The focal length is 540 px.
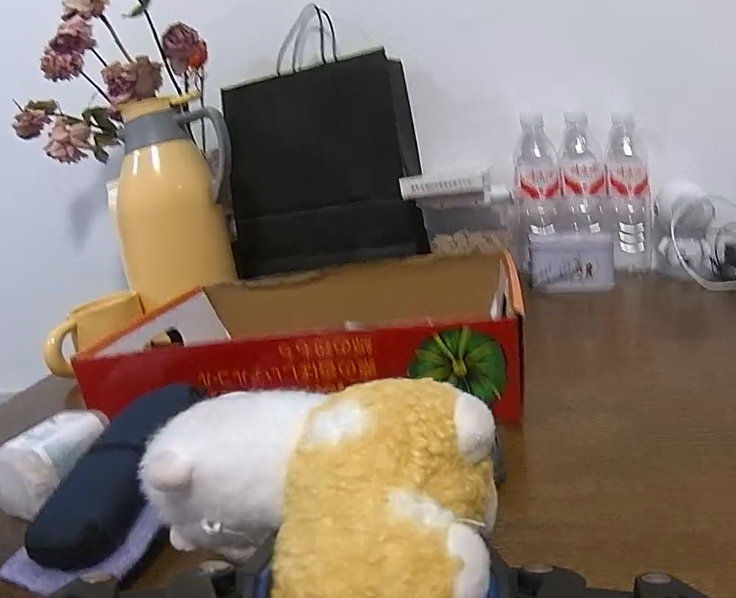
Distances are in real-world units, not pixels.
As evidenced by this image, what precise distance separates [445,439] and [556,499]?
0.154 metres

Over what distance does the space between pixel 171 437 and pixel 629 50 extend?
2.566ft

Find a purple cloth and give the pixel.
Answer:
(54, 578)

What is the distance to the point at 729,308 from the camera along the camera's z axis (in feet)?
1.656

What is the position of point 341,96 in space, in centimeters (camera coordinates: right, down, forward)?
(-3.5, -26.9, 68.2)

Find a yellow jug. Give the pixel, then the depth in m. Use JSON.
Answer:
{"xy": [164, 217], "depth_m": 0.628}

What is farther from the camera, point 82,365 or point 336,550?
point 82,365

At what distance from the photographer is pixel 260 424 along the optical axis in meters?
0.143

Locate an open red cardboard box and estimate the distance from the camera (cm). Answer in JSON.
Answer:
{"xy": [317, 363], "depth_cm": 33.1}

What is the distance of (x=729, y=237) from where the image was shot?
0.647 m

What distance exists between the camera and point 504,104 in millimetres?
734

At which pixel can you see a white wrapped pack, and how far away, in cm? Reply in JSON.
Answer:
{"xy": [40, 455], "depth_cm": 28.3}

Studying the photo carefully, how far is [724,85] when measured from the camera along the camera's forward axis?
24.72 inches

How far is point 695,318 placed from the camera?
48.4 centimetres

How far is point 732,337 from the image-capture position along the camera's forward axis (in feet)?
1.367

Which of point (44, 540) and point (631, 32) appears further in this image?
point (631, 32)

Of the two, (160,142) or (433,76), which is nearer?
(160,142)

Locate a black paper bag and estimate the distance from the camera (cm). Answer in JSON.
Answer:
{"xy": [325, 166], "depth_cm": 71.4}

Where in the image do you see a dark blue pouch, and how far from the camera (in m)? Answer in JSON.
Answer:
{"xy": [106, 480], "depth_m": 0.247}

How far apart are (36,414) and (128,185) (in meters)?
0.300

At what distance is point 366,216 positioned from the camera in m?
0.708

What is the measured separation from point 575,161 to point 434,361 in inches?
19.89

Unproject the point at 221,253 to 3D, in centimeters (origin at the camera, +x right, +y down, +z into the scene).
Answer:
(-18.5, -6.2, 67.9)
